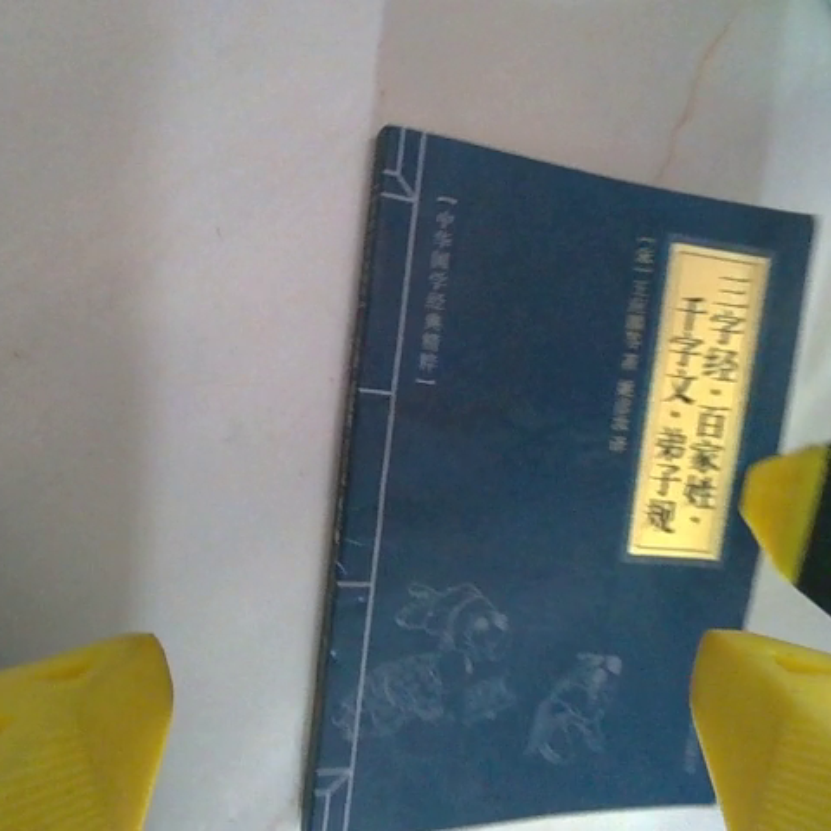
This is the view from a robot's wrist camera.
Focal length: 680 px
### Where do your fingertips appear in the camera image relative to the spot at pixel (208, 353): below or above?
below

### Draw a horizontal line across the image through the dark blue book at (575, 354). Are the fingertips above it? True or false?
false

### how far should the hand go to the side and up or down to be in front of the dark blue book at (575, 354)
right by 40 mm, up by 3 mm

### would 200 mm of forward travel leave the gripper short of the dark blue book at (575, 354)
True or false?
false

